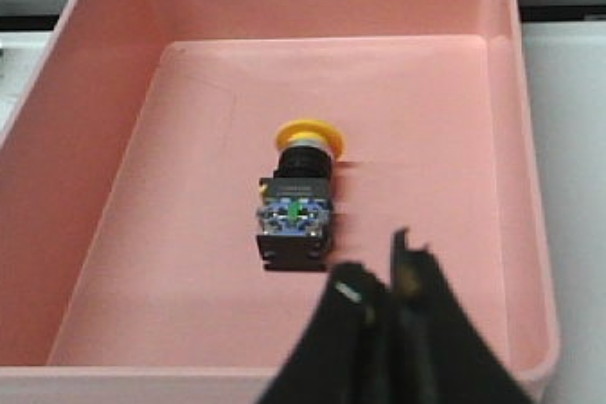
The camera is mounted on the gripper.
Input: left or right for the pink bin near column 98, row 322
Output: Left for the pink bin.
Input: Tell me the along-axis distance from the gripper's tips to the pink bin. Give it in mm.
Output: Approx. 269 millimeters.
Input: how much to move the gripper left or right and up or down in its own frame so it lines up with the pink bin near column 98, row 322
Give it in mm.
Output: Move the gripper 138 millimeters to the left and 191 millimeters down.
